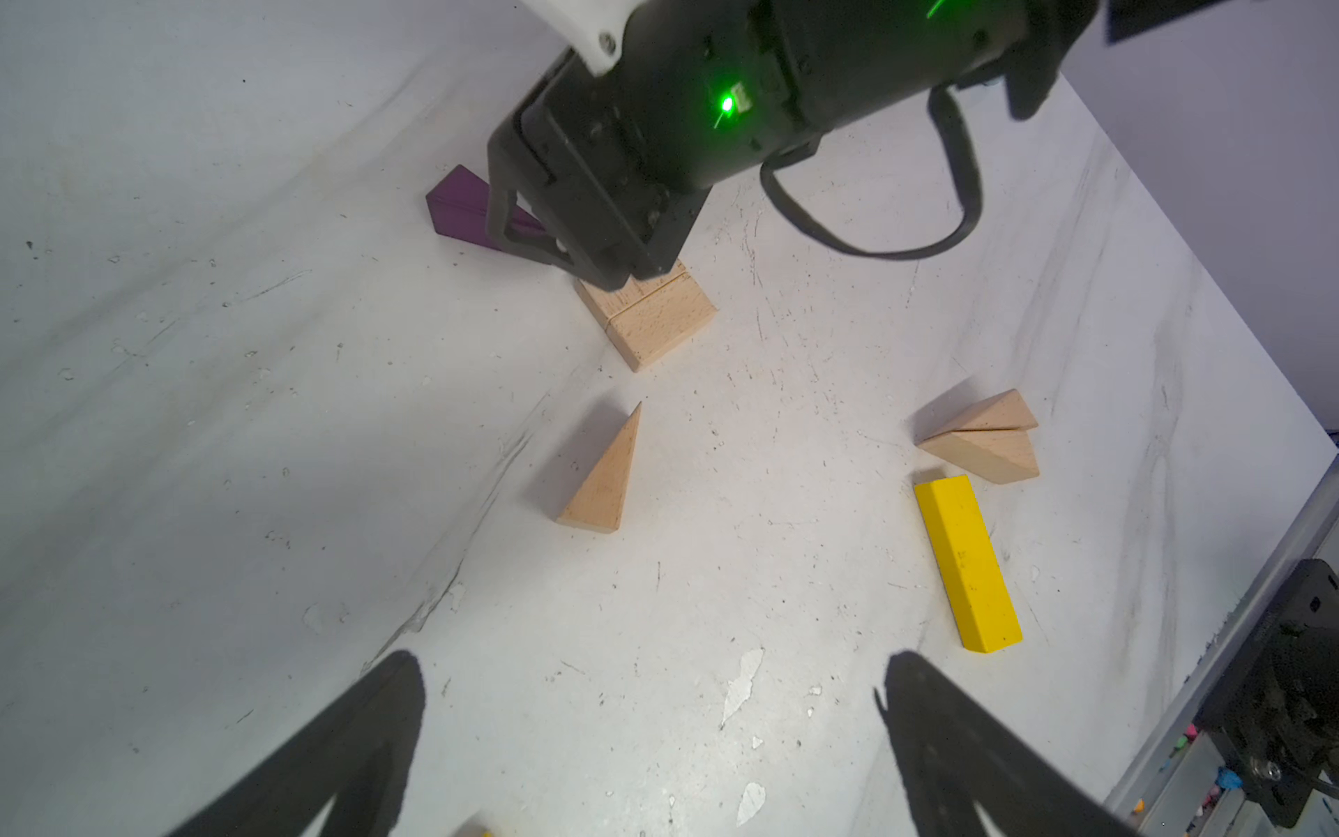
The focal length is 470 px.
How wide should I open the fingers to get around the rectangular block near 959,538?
3.3cm or so.

